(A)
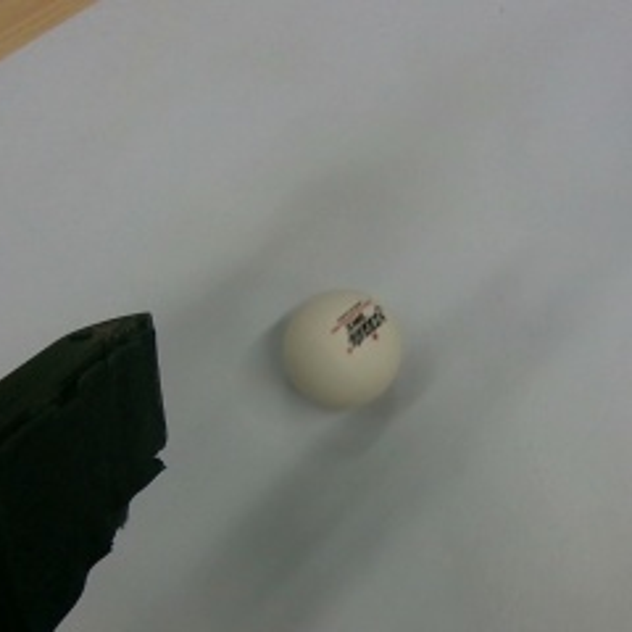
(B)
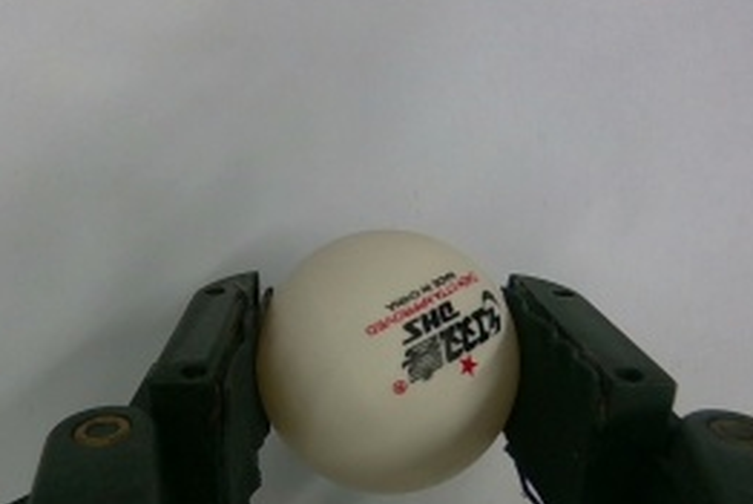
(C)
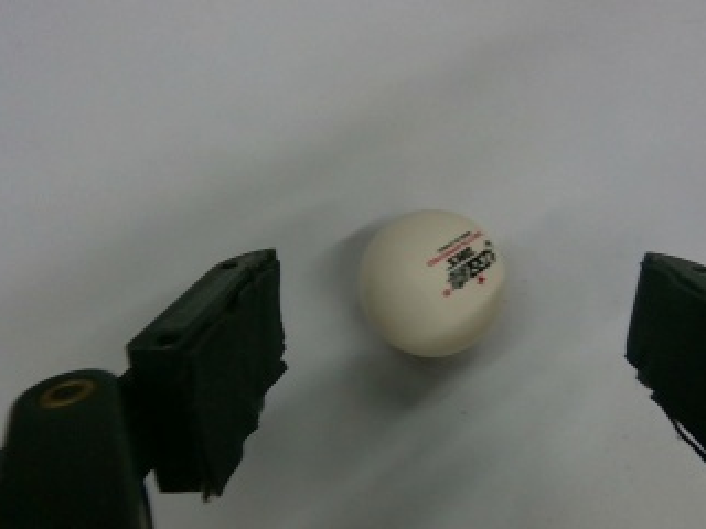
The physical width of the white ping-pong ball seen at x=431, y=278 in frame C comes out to 4 cm.
